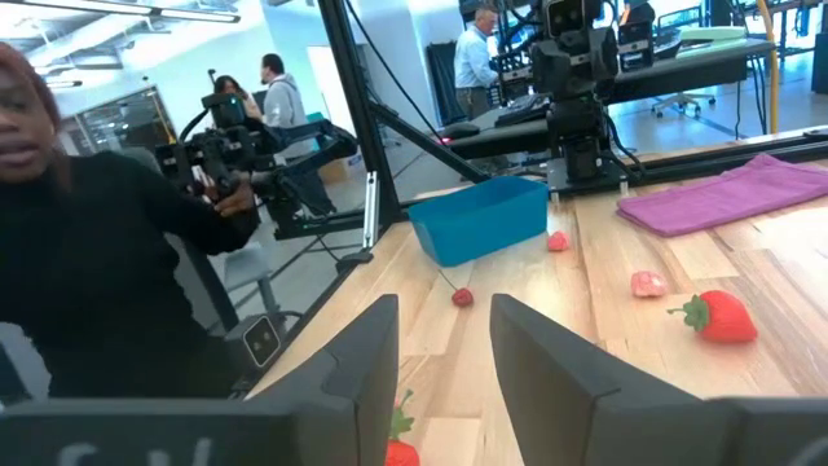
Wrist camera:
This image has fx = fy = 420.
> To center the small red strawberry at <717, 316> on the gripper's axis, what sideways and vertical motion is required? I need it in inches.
right by 8.8 in, down by 4.5 in
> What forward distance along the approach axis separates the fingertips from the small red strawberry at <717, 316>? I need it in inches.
7.0 in
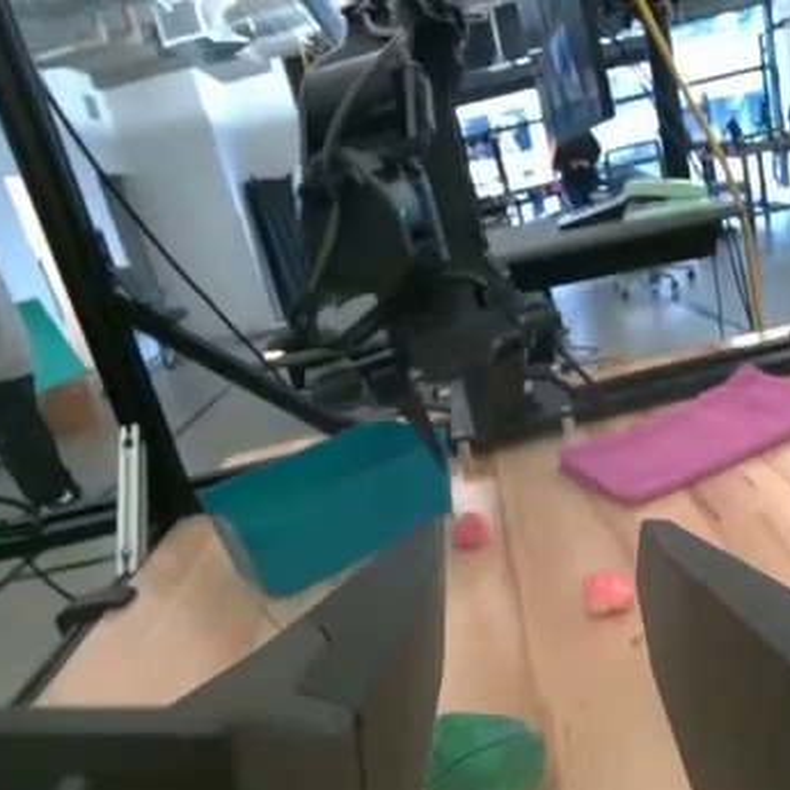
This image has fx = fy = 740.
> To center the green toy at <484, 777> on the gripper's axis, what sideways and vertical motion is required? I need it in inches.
left by 0.4 in, down by 7.2 in
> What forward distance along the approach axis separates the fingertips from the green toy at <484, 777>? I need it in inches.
5.1 in
